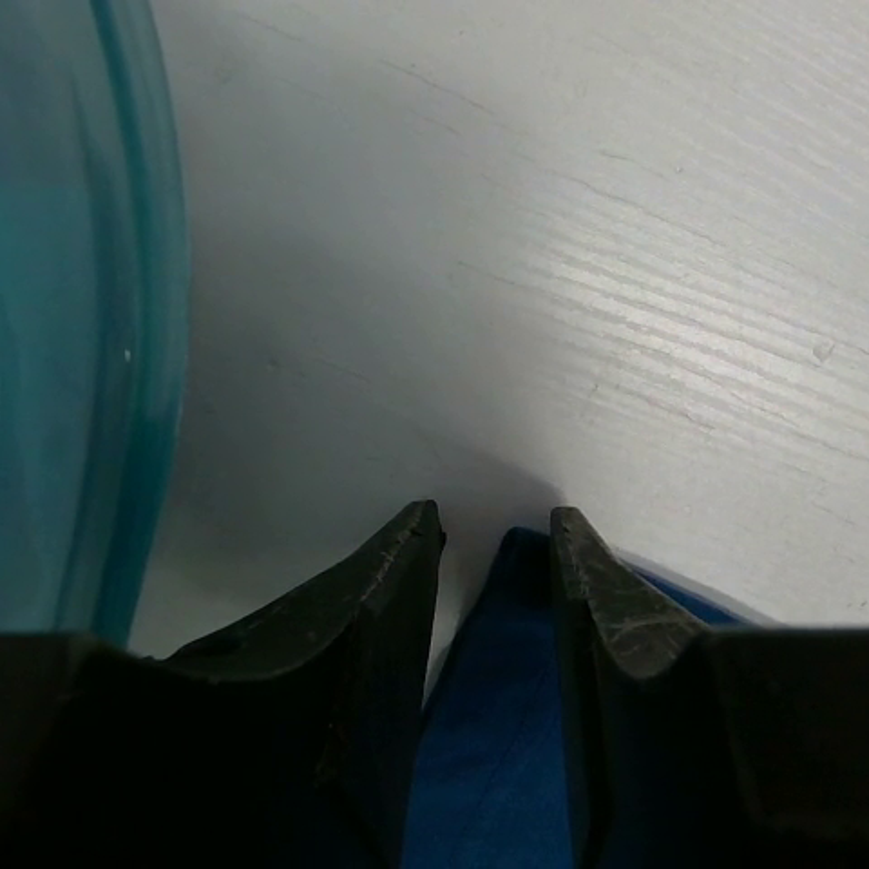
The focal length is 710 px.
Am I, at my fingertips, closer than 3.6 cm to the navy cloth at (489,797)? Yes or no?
No.
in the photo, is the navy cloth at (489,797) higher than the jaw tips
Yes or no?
No.
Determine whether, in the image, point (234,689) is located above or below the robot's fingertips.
Below.
